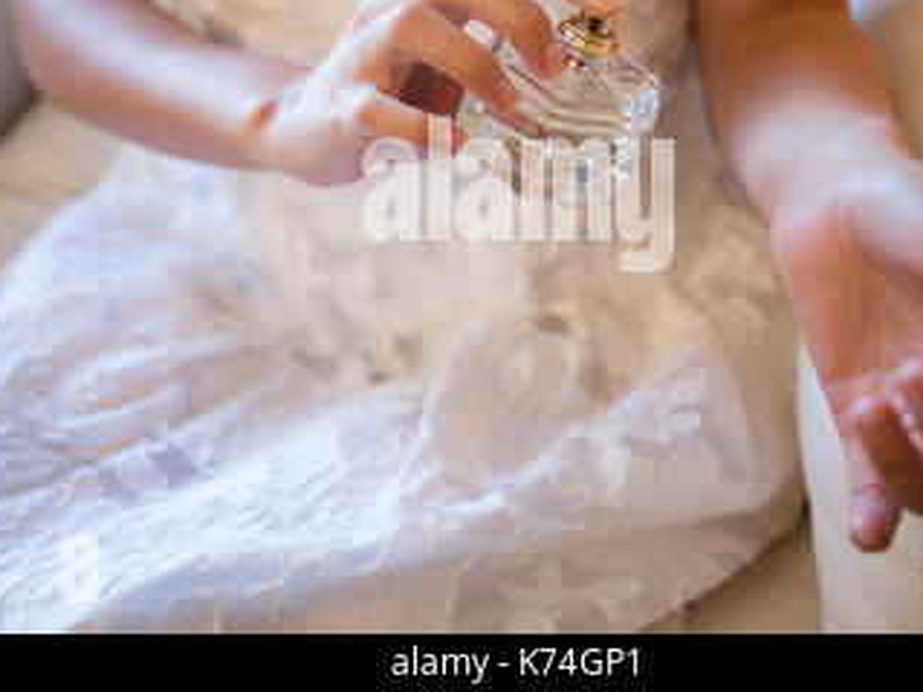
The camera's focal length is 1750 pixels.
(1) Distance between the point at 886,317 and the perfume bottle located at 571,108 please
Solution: Somewhere around 12.7 cm.
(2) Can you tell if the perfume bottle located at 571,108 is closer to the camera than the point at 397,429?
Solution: yes
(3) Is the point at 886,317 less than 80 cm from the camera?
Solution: yes
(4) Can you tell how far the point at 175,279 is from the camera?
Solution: 81.9 cm, roughly.
